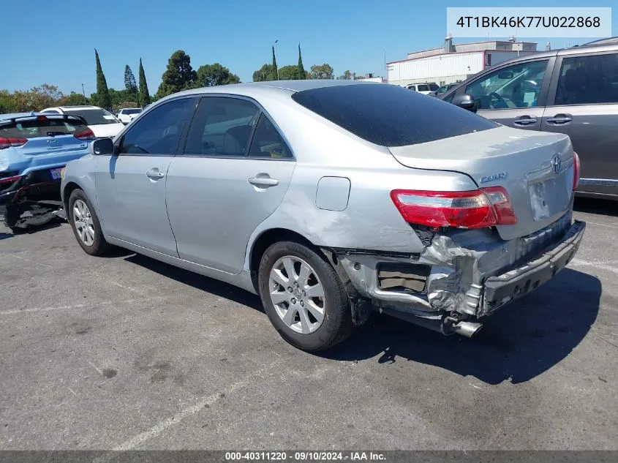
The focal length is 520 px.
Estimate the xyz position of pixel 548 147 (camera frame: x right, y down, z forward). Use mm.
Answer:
(1410, -496, 3080)

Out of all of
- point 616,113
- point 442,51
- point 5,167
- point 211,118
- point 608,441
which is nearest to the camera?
point 608,441

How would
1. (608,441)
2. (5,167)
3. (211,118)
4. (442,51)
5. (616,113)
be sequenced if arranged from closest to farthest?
(608,441), (211,118), (616,113), (5,167), (442,51)

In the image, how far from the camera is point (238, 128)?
3660 mm

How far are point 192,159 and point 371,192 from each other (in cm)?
167

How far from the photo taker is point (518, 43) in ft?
206

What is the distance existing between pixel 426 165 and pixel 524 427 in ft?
4.51

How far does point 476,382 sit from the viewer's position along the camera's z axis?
9.73 ft

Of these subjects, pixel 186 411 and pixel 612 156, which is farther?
pixel 612 156

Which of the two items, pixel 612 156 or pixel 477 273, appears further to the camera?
pixel 612 156

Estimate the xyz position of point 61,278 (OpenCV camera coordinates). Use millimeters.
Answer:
(-2378, 450, 5027)

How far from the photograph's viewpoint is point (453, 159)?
2.67m

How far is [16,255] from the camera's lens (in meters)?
5.94

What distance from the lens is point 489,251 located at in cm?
262

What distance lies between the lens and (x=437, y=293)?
263 centimetres

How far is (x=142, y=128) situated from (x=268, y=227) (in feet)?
6.31

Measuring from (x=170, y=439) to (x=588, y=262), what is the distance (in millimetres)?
3865

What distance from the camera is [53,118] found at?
757 centimetres

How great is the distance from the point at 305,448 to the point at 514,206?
161cm

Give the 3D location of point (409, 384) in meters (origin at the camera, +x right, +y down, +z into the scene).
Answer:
(0.57, 0.87, 2.97)

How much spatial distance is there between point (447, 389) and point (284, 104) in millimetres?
1995

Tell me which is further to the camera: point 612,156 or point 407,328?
point 612,156

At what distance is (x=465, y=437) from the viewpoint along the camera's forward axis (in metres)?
2.51
